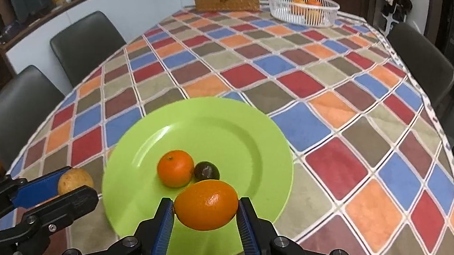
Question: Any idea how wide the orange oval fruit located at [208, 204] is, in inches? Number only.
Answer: 1.5

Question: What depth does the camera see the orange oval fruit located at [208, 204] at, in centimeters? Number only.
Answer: 10.8

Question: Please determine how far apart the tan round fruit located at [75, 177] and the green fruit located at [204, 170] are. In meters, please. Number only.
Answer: 0.123

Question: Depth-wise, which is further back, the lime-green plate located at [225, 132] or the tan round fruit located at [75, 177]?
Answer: lime-green plate

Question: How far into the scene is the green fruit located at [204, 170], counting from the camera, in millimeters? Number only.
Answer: 205

